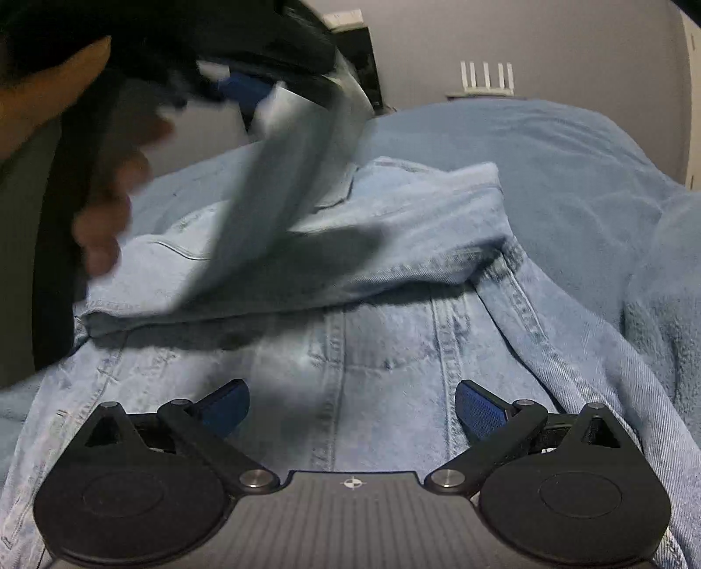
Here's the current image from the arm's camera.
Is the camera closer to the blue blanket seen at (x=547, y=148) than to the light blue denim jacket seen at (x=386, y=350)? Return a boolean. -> false
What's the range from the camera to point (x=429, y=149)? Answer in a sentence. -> The distance between the lens and point (x=429, y=149) is 52.2 centimetres.
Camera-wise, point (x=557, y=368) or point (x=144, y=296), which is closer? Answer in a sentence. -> Between point (x=557, y=368) and point (x=144, y=296), the one closer to the camera is point (x=557, y=368).
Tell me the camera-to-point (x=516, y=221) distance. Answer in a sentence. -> Along the camera's viewing axis, point (x=516, y=221) is 31.1 centimetres out.
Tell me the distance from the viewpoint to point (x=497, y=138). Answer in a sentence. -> The estimated depth of point (x=497, y=138) from the camera is 50.8 centimetres.
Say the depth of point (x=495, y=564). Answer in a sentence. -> The estimated depth of point (x=495, y=564) from the camera is 3.3 centimetres.
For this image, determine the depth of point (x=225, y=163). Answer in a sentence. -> Measured from the camera, point (x=225, y=163) is 74.4 centimetres away.
